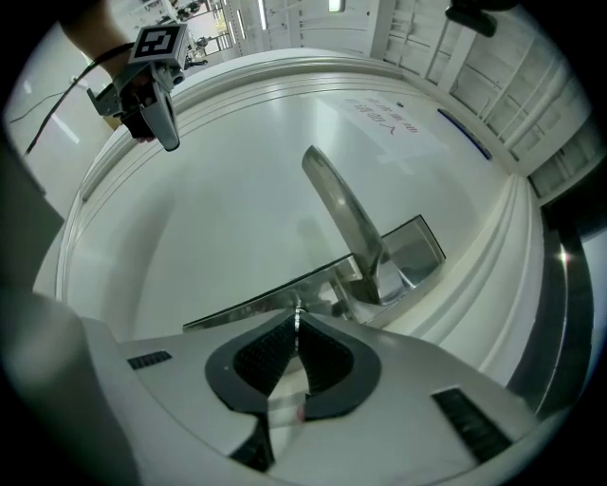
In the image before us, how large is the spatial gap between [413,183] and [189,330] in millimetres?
377

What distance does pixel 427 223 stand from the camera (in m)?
0.167

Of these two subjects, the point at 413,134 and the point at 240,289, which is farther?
the point at 413,134

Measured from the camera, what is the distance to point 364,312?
127 millimetres

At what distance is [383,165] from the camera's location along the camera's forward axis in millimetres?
200

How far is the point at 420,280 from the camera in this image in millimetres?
139

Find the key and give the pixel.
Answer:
[296,312]

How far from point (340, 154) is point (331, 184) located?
0.150 m

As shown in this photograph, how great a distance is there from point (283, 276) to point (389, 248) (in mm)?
126

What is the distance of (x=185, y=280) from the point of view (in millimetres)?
146

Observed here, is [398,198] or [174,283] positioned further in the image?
[398,198]

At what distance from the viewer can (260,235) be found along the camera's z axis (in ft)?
0.537

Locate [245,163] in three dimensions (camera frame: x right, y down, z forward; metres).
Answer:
(-0.092, -0.123, 0.203)

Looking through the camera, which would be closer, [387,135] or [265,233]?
[265,233]

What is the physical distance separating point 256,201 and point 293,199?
49mm

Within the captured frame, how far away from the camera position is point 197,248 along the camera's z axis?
6.28 inches

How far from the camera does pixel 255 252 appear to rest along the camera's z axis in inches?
6.20

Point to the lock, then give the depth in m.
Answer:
[262,294], 0.142 m

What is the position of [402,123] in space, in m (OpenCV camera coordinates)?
(0.247, -0.292, 0.253)
